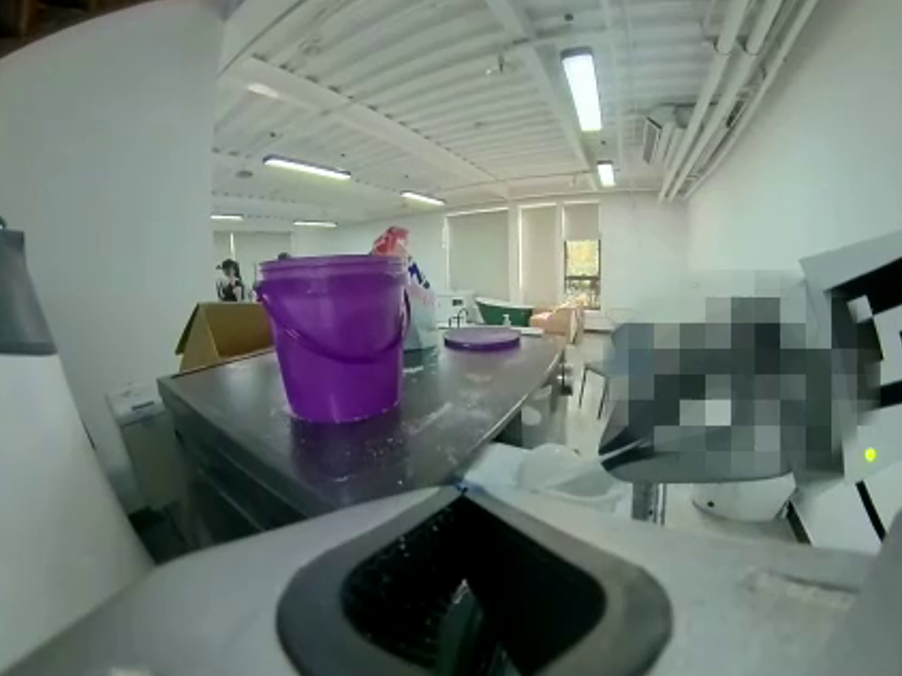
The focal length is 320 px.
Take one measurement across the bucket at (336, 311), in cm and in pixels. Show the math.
Physical span ≈ 13.0 cm
Opposite edges: (274, 339), (402, 339)
Apparent span = 402 - 274 = 128 px
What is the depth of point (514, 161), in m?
4.087
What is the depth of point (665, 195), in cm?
382.6
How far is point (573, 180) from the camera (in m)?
4.028
